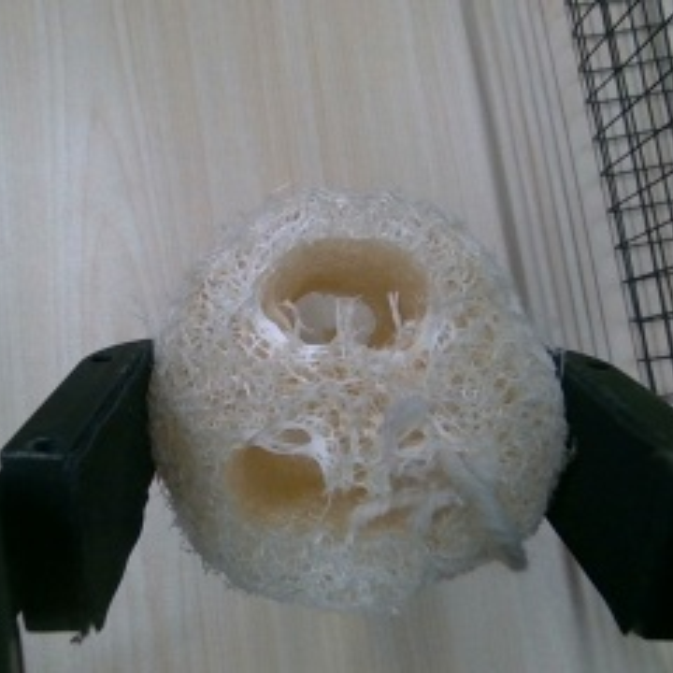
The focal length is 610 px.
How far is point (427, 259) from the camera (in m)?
0.082
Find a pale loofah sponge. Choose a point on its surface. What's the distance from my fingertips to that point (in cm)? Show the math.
Where the fingertips would meet: at (327, 371), depth ~ 11.2 cm
Pale loofah sponge: at (360, 413), depth ~ 7.8 cm
Forward = object depth - fingertip depth = 7.8 - 11.2 = -3.4 cm
Right of the fingertips ~ 0.2 cm
Down from the fingertips ~ 0.3 cm
Distance = sqrt(forward**2 + right**2 + down**2) = sqrt((-3.4)**2 + 0.2**2 + 0.3**2) = 3.4 cm
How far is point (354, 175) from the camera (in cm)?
21.8
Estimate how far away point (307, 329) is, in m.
0.083
